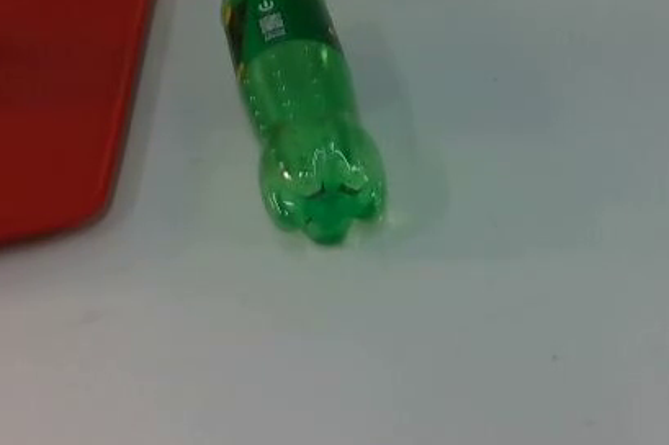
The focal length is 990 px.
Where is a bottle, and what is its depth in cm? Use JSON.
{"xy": [323, 182], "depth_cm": 47.6}
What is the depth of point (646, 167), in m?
0.537
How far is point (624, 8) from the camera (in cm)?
62.4
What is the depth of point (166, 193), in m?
0.529
